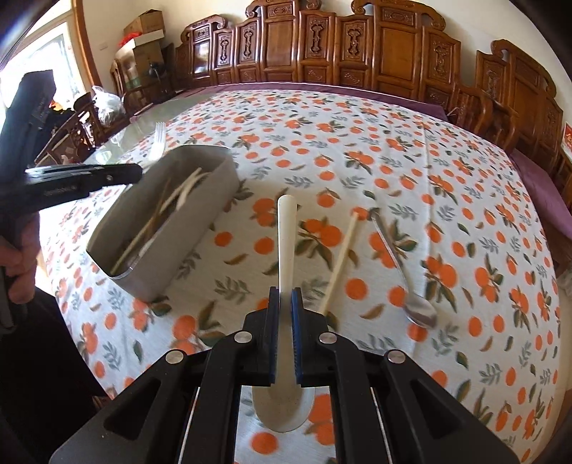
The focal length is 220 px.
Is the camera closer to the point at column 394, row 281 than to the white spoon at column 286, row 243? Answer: No
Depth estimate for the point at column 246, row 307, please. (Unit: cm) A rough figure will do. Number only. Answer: 19
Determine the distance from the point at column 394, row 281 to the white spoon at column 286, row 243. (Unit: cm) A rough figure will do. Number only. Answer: 12
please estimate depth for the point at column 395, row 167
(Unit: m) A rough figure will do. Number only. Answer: 0.29
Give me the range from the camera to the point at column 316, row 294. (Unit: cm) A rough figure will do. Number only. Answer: 19
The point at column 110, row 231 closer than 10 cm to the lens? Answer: No
